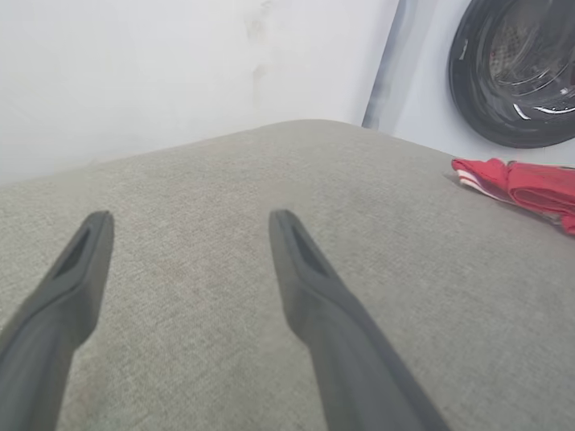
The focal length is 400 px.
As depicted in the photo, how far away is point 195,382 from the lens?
155 mm

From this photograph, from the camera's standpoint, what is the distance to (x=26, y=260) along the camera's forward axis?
190 millimetres

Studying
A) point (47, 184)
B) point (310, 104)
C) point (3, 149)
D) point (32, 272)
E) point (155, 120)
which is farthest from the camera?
point (310, 104)

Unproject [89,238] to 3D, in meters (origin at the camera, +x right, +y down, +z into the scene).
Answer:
(-0.045, 0.005, 0.084)

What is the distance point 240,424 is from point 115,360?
2.17 inches

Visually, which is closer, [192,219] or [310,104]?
[192,219]

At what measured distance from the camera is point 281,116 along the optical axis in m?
0.86

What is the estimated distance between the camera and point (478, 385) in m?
0.19

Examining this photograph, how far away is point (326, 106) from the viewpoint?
99.6 cm

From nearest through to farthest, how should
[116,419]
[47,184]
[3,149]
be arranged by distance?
[116,419], [47,184], [3,149]

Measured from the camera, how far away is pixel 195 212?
269 mm

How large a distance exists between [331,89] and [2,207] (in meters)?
0.86

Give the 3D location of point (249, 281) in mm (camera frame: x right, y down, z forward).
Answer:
(-20, 35, 215)

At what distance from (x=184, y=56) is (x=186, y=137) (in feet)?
0.45

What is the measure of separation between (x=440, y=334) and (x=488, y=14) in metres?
0.94

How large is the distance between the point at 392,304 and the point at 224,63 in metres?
0.55

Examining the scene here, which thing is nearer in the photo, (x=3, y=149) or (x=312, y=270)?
(x=312, y=270)

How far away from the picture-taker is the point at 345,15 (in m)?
0.89

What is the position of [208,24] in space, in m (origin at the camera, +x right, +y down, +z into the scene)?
(-0.121, -0.303, 0.595)

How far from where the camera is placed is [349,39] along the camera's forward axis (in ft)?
3.10

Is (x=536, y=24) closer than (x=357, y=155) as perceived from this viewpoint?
No

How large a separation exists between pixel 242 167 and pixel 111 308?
0.700 feet

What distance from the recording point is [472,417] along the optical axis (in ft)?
0.58
